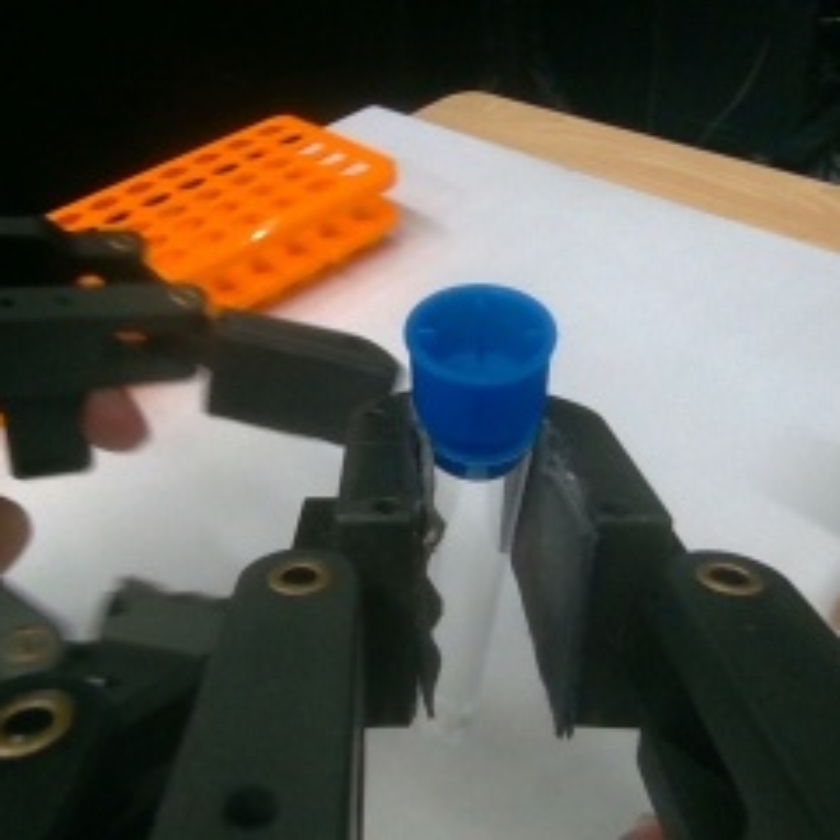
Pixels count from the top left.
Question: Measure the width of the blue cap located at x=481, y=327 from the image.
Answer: about 0.5 inches

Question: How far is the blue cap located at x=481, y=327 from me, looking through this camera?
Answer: about 2.8 inches

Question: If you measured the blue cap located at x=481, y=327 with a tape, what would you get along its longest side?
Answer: about 0.8 inches

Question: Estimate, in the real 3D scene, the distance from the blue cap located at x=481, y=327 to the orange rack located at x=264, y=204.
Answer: about 13.8 inches

